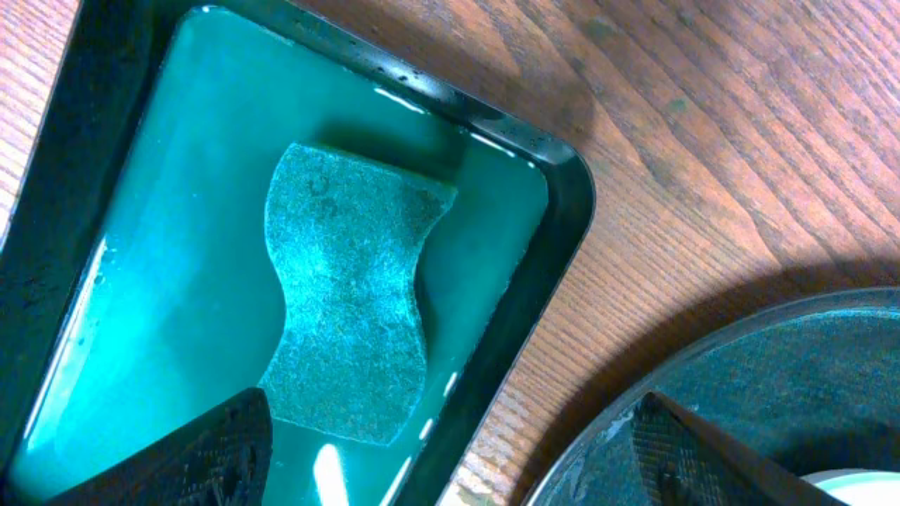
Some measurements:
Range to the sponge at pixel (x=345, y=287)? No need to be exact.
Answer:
182 millimeters
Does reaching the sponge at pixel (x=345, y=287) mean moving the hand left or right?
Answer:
left
